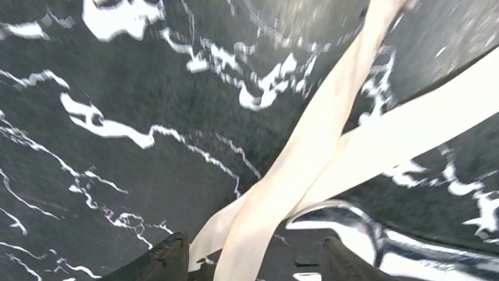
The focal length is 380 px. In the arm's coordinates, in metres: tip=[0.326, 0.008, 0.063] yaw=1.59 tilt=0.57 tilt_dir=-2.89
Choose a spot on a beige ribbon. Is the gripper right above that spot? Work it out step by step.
Beige ribbon: pixel (326, 163)
Where the gripper would land: (265, 208)
Gap right in the picture ~ 0.028 m
Gap up in the picture ~ 0.023 m
Picture right, in the arm's axes = (cos(yaw), sin(yaw)) = (cos(1.59), sin(1.59)) = (-0.019, 1.000)
Picture up, in the arm's axes = (-sin(yaw), cos(yaw)) = (-1.000, -0.019)
Move = gap right * picture right + gap up * picture up = 0.028 * (-0.019, 1.000) + 0.023 * (-1.000, -0.019) = (-0.024, 0.028) m
New position = tip + move = (0.326, 0.008) + (-0.024, 0.028) = (0.302, 0.036) m
Length of the move = sqrt((-0.024)**2 + 0.028**2) = 0.037 m
Lined up (within 0.02 m)? 0.037 >= 0.02, so no
